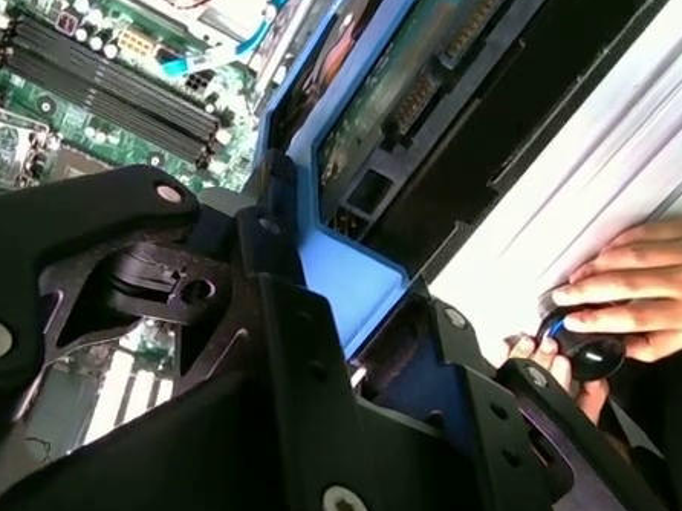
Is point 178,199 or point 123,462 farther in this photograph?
point 178,199

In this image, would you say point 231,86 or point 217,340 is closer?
point 217,340

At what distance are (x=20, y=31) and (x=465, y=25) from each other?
31.5 cm

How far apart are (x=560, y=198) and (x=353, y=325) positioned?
14.04 inches

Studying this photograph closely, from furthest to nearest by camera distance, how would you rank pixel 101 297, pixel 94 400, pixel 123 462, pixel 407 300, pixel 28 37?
pixel 94 400
pixel 28 37
pixel 407 300
pixel 101 297
pixel 123 462

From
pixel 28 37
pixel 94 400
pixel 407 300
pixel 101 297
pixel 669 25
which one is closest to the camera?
pixel 101 297

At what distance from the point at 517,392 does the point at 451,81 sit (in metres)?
0.062

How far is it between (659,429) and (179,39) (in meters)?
0.550

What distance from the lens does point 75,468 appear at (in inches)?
2.40

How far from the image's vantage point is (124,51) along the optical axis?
34.9 cm

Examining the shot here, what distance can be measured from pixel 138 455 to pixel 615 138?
43.3 centimetres

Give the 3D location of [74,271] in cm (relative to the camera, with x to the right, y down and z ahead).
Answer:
(-3.9, 0.2, 8.7)

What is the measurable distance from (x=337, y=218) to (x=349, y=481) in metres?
0.078

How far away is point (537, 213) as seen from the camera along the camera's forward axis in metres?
0.457

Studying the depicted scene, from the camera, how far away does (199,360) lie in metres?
0.106

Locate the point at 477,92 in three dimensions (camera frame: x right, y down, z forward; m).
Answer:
(0.027, -0.032, 0.122)

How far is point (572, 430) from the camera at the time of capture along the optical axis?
11.1cm

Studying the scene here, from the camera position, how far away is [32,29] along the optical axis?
33.7cm

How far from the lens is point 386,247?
0.139 meters

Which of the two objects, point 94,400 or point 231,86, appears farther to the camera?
point 94,400

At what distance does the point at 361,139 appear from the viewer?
13.9cm

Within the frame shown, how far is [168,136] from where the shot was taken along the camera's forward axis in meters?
0.378

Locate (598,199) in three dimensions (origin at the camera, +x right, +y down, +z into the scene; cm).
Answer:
(18.5, -4.0, 45.4)
